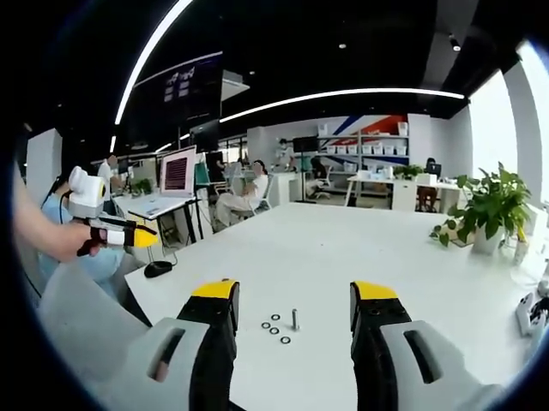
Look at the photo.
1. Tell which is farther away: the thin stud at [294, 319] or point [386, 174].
Point [386, 174] is further away.
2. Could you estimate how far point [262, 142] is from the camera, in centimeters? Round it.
That's 617 cm.
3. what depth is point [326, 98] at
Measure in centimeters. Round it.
About 470 cm.
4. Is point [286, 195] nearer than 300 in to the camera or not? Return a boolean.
true
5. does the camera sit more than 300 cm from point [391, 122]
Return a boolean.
true
